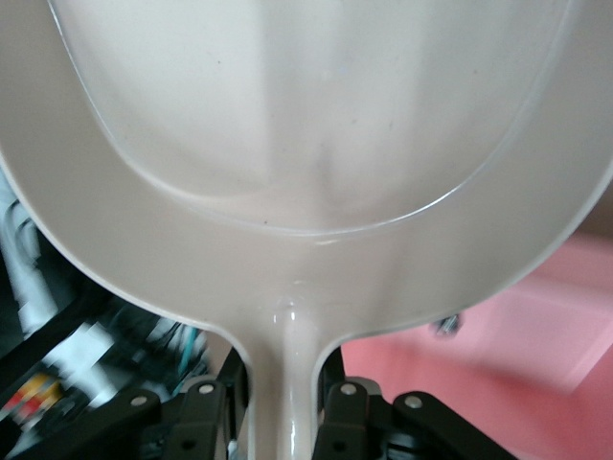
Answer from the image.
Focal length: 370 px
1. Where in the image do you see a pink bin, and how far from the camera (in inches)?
x=536, y=364, 17.6 inches
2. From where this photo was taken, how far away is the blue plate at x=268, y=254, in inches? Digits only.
not in this picture
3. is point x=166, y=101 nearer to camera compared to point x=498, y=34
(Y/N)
N
